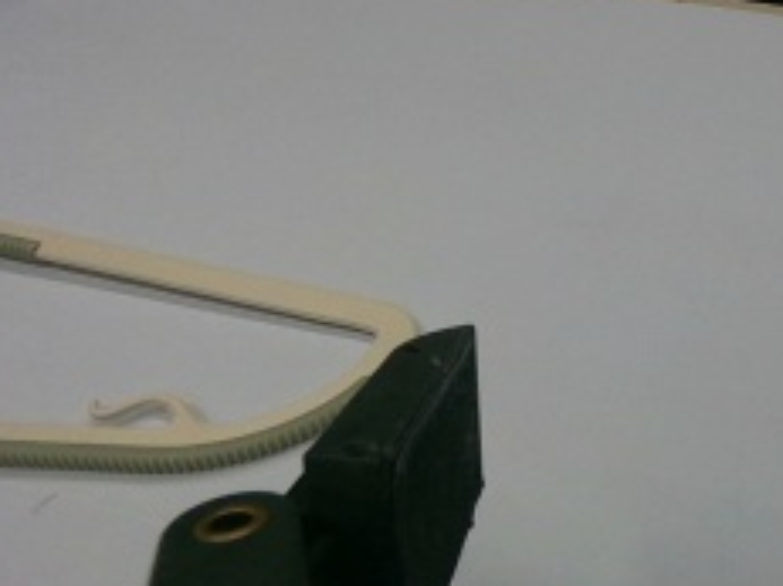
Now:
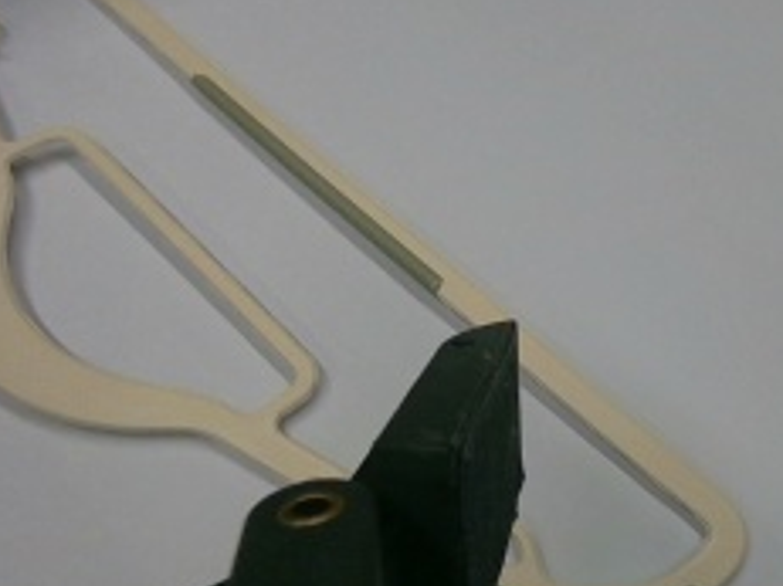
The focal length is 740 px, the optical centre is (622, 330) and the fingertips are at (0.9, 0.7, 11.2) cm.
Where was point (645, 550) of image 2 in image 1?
[310, 370]
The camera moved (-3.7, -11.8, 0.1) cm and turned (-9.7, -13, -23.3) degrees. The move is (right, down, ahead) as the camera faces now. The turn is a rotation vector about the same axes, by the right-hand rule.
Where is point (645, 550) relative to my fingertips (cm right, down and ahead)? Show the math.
Match in image 1: (310, 370)
Lens distortion: small
Corrected for the turn = (310, 370) rotated by (9.7, 13, 23.3) degrees = (519, 160)
Disparity in y = 160 − 550 = -390 px
Pixels from centre = 160 − 330 = -170 px
Depth = (focal length × move down − pixels from centre × move ahead) / disparity = (740 × (-11.8) − (-170) × 0.1) / (-390) = (-8732 − (-17)) / (-390) = -8715 / (-390) = 22.3 cm
Right of the camera = (x − centre x) × depth / focal length = (645 − 622) × 22.3 / 740 = 0.7 cm
Down from the camera = (y − centre y) × depth / focal length = (550 − 330) × 22.3 / 740 = 6.6 cm
From the fingertips = (right, down, depth) − fingertips = (0.7, 6.6, 22.3) − (0.9, 0.7, 11.2) = (-0.2, 5.9, 11.1) cm
If I closed now, would that point be between the fingertips? no
